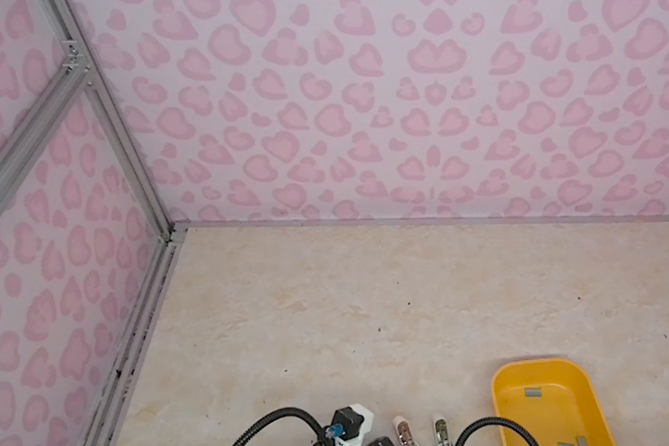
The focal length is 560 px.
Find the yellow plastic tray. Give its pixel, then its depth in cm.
(556, 401), 96.2 cm
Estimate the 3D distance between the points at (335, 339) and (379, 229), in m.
0.291
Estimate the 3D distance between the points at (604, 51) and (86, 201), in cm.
94.6
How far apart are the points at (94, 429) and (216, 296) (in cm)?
31.5
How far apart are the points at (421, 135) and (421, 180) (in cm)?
11.2
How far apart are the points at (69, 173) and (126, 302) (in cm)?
29.5
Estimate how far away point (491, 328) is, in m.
1.061
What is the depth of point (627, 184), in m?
1.203
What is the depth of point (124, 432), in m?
0.945
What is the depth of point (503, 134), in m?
1.109
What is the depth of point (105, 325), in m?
1.061
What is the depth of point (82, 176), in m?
0.987
